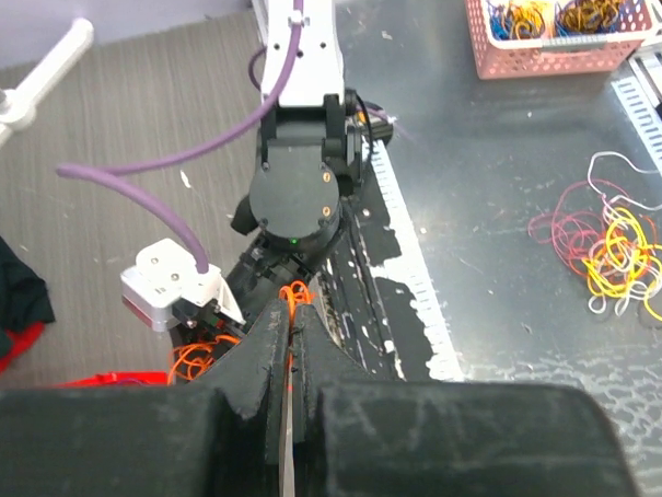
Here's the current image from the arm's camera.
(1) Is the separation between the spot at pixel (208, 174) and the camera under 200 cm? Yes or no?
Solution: Yes.
